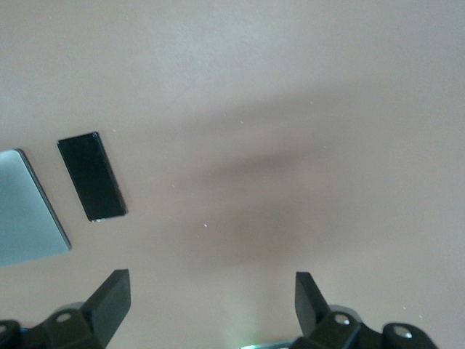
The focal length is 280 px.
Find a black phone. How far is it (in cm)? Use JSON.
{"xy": [83, 152], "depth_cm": 48.2}
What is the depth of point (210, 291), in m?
0.588
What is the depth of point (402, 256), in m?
0.558
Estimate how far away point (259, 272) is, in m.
0.570
